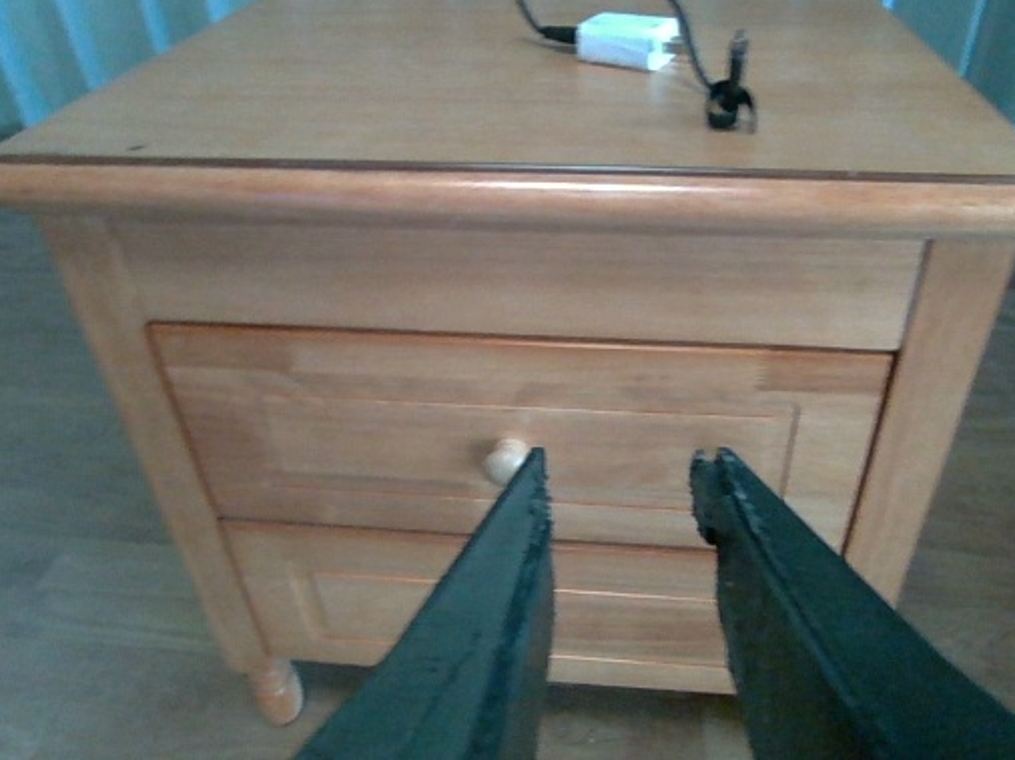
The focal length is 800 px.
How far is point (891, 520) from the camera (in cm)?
44.0
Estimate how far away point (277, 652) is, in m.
0.575
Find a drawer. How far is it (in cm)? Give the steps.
Location: (315, 428)
Endpoints: (185, 425), (864, 453)
Span in the image = √((864 - 185)² + (453 - 425)²) = 680 px
Real span ≈ 37.1 cm
Depth = focal length · real span / span in the image = 800 · 37.1 / 680 = 43.6 cm
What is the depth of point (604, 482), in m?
0.440
